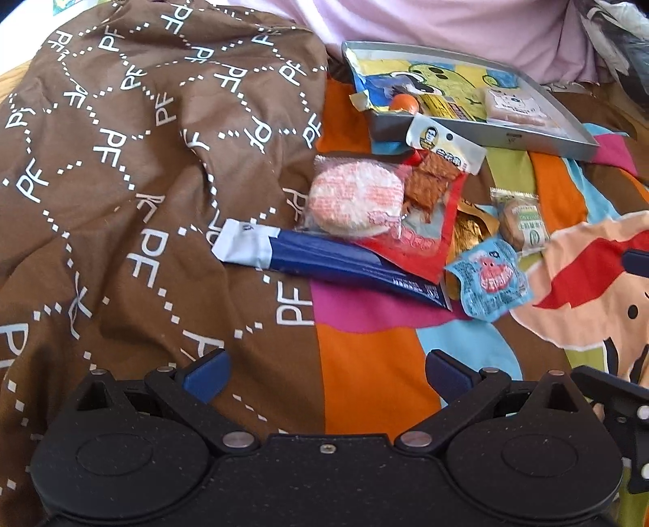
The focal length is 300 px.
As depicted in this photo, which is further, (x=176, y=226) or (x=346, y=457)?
(x=176, y=226)

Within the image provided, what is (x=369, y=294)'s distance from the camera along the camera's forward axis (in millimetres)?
207

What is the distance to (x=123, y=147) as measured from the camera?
0.188 meters

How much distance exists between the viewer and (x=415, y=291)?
0.676ft

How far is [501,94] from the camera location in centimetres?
31.3

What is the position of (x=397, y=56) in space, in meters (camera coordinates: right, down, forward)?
(0.115, -0.369, 0.392)

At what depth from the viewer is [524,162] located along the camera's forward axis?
0.284 meters

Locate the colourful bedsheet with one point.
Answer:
[365, 365]

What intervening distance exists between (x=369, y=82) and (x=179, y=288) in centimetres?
35.5

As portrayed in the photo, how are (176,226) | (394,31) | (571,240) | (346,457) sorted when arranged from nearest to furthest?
(346,457) → (176,226) → (571,240) → (394,31)

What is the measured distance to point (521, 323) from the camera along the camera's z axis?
0.665 ft

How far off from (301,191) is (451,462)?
24.0 centimetres

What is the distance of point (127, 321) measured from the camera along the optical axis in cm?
13.6

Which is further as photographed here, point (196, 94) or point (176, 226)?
point (196, 94)

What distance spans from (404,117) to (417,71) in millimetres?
230

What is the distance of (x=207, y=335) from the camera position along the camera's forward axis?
152mm

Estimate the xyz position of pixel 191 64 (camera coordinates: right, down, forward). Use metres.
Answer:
(-0.131, -0.207, 0.215)

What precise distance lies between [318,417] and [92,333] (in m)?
0.138
